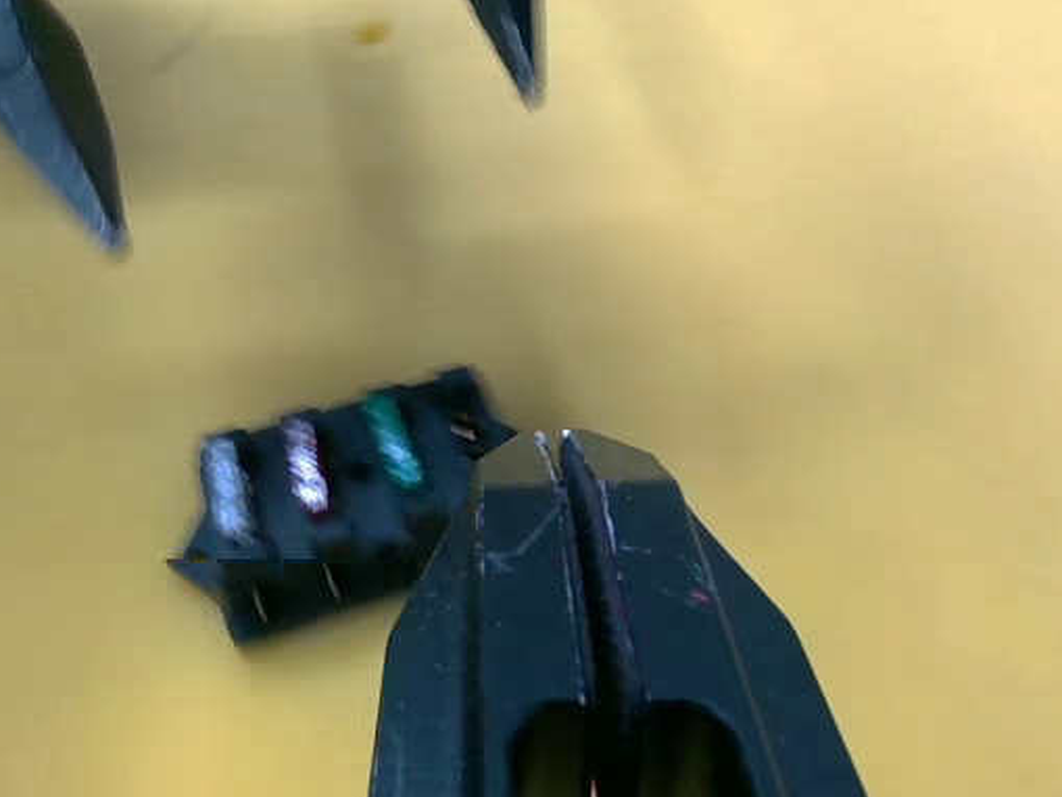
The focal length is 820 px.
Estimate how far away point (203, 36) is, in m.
0.258
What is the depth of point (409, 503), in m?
0.157
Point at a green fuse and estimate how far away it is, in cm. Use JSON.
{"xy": [384, 418], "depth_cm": 16.4}
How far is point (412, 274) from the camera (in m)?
0.211
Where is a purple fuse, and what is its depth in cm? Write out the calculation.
Position in the image: (309, 489)
Edges: (293, 417), (316, 515)
Size in the image = √((316 - 293)² + (515 - 417)²) = 101 px
Real size ≈ 2.1 cm
Depth = focal length × real size / size in the image = 820 × 2.1 / 101 = 17.0 cm
